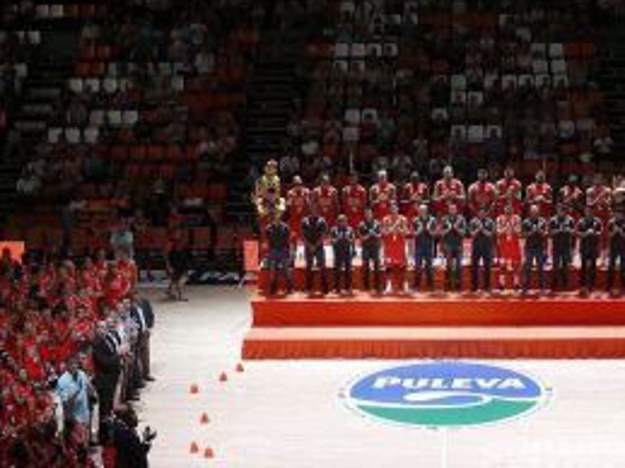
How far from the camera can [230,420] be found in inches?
682

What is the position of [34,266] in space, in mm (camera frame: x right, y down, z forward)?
(-3835, 456, 19445)

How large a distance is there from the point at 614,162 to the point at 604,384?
328 inches

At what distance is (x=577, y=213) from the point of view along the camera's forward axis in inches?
794

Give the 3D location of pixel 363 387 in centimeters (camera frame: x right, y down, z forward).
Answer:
(69, 206, 1838)

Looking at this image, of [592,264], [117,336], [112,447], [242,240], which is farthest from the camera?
[242,240]

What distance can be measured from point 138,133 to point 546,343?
1099 cm

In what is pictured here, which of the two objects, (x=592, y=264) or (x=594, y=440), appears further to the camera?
(x=592, y=264)

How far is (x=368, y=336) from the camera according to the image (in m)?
19.7

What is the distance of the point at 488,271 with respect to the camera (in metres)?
20.0

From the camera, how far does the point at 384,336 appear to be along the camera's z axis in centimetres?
1964

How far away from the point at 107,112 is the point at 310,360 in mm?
10088

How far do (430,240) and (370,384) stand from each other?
2693mm

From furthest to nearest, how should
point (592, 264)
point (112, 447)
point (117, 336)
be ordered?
point (592, 264) → point (117, 336) → point (112, 447)

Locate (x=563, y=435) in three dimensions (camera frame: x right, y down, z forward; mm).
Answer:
(3049, 2453, 16391)

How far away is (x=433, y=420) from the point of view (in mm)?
17010

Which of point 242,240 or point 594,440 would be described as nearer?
point 594,440

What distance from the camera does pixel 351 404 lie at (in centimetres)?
1772

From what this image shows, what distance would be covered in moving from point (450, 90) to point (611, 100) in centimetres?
346

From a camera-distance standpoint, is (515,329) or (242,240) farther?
(242,240)

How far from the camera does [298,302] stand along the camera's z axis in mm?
20175

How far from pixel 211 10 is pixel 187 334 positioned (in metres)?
11.0

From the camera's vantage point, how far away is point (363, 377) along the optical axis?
18819 millimetres
